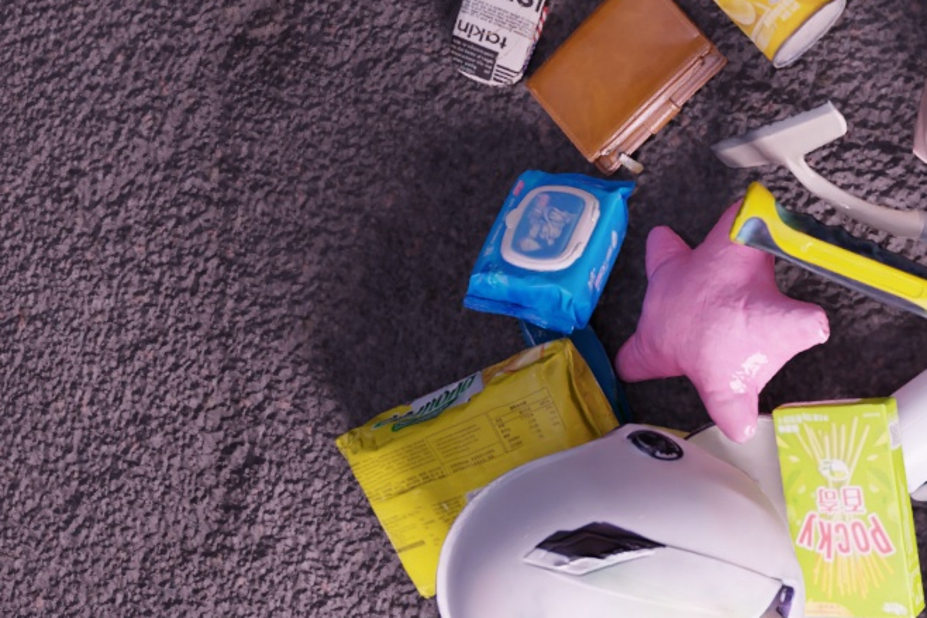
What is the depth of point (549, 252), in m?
0.963
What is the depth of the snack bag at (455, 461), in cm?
100.2
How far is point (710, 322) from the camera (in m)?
0.918
